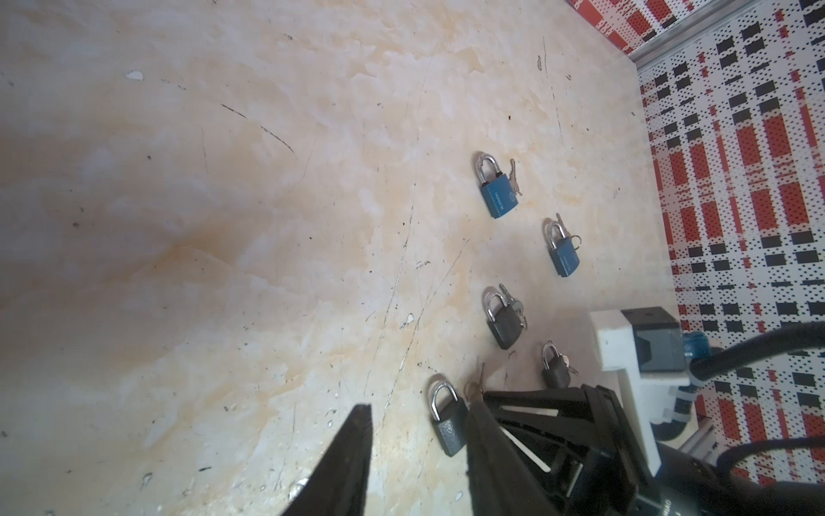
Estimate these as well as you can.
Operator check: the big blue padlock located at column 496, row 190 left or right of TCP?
right
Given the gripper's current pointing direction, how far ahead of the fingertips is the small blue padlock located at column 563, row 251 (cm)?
25.2
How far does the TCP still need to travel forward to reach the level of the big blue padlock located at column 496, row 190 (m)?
0.234
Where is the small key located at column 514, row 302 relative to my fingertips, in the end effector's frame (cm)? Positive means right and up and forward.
+10.4, -9.2, +19.2
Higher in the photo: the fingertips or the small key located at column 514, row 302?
the small key located at column 514, row 302
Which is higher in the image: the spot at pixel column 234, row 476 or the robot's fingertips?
the robot's fingertips
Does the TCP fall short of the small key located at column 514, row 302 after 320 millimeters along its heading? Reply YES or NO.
NO
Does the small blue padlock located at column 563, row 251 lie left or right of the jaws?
right
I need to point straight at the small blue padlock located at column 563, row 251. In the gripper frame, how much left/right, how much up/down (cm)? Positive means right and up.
+17.8, -6.6
